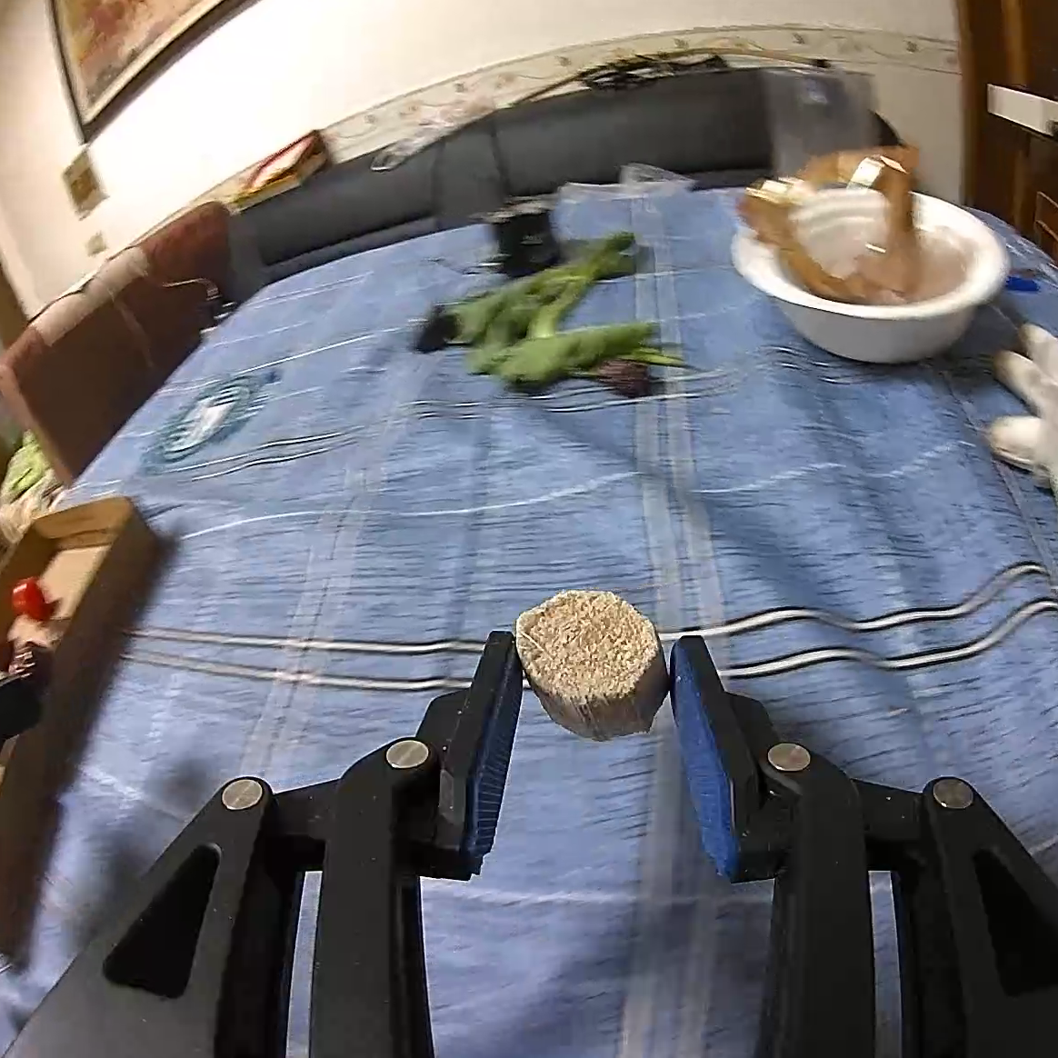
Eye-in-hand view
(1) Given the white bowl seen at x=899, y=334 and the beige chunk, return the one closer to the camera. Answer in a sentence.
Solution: That would be the beige chunk.
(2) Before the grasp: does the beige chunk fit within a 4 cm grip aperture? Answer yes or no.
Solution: Yes.
